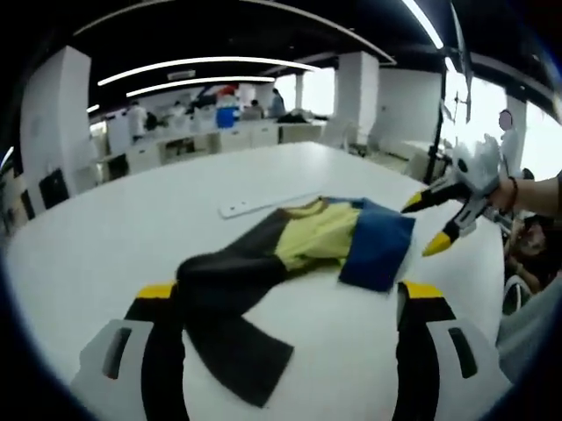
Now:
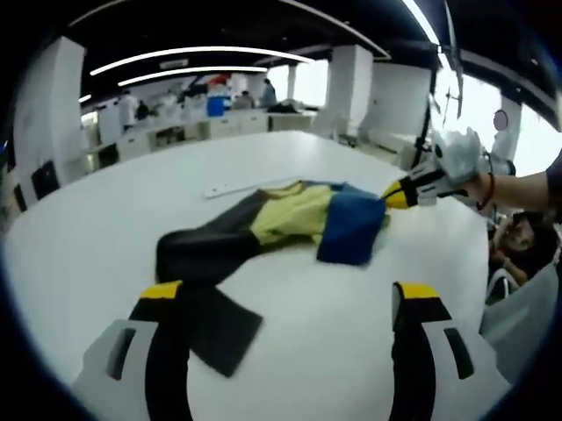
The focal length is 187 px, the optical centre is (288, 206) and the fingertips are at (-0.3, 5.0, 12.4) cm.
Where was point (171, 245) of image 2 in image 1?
[192, 271]
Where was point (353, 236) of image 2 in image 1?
[380, 259]
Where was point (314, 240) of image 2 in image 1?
[341, 264]
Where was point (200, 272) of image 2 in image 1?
[225, 301]
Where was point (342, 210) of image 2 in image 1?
[368, 230]
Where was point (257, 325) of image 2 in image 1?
[288, 356]
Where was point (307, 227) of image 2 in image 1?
[334, 250]
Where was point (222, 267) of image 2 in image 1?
[247, 295]
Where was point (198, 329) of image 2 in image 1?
[227, 361]
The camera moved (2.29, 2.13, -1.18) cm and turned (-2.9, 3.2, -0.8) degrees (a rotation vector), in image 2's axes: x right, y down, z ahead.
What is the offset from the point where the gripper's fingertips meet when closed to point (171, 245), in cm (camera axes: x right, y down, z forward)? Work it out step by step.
Same point in image 1: (192, 271)
Lens distortion: too large to triangulate
Depth by eye ≈ 21.7 cm
Right of the camera ≈ -16.0 cm
Down from the camera ≈ 5.4 cm
From the fingertips = (right, down, depth) - fingertips = (-16.0, 5.4, 21.7) - (-0.3, 5.0, 12.4) = (-15.7, 0.4, 9.3) cm
Between the fingers? no
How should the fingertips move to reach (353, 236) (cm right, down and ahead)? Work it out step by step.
Same point in image 1: (380, 259)
Lens distortion: too large to triangulate
Depth by eye ≈ 26.1 cm
Right of the camera ≈ 9.6 cm
Down from the camera ≈ 4.5 cm
From the fingertips = (right, down, depth) - fingertips = (9.6, 4.5, 26.1) - (-0.3, 5.0, 12.4) = (9.9, -0.5, 13.7) cm
Between the fingers? no
